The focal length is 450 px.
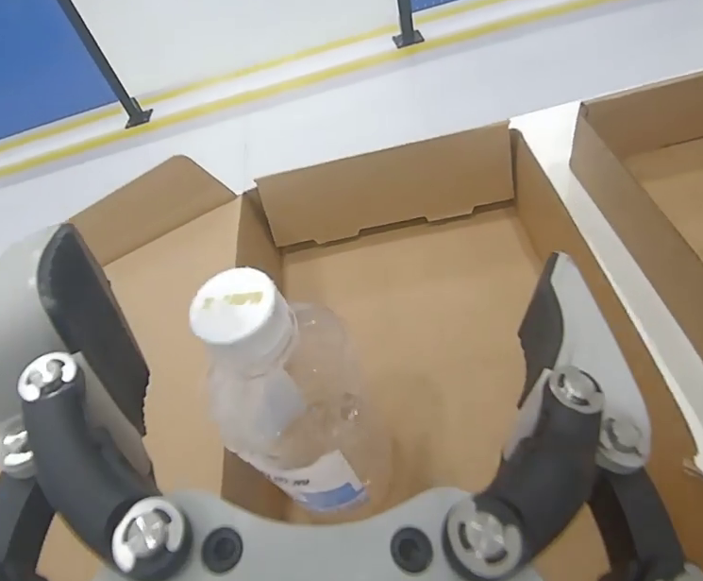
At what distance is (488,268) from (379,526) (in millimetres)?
299

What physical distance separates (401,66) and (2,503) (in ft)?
7.155

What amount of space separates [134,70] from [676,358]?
2488 millimetres

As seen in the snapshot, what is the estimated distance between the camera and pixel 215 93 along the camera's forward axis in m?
2.152

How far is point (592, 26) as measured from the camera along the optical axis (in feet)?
6.085

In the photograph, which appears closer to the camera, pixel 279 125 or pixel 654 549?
pixel 654 549

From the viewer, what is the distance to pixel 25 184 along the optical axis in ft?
6.710

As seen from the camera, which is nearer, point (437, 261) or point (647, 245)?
point (647, 245)

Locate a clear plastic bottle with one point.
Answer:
(299, 403)

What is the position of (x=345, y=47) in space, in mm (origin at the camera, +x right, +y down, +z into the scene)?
(-21, -1222, 2147)

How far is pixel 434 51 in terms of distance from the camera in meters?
1.982

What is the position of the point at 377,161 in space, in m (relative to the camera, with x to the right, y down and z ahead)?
(0.021, -0.099, 0.343)

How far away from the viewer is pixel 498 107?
5.497ft

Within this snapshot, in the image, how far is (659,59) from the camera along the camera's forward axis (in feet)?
5.412

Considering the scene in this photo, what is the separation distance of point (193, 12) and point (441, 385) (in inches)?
88.18

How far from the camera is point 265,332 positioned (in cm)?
14.0

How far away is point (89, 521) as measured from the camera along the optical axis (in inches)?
2.70

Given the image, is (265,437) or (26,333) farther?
(265,437)
